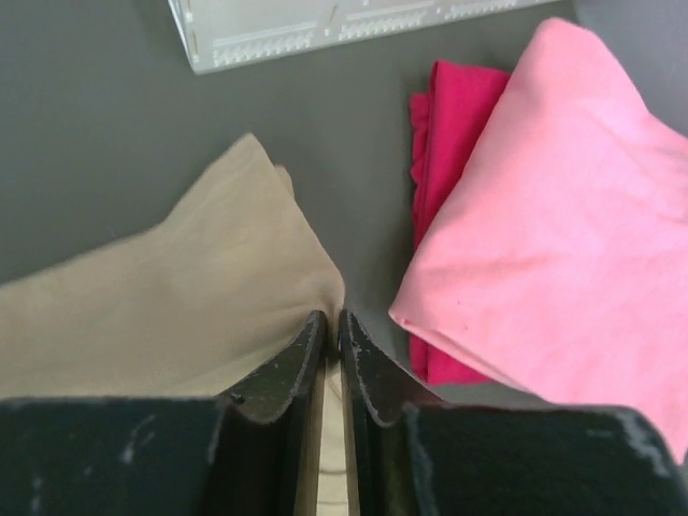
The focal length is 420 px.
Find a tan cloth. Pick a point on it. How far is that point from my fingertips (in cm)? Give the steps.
Where the fingertips would meet: pixel (333, 318), depth ≈ 14.9 cm
Tan cloth: pixel (173, 311), depth ≈ 22.6 cm
Ahead = object depth - fingertip depth = 22.6 - 14.9 = 7.7 cm
Right of the fingertips ≈ -8.8 cm
Down from the fingertips ≈ 0.7 cm
Total distance = √(ahead² + right² + down²) = √(7.7² + (-8.8)² + 0.7²) = 11.7 cm
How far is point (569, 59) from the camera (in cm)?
24.3
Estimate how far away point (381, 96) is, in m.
0.28
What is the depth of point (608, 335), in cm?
23.5
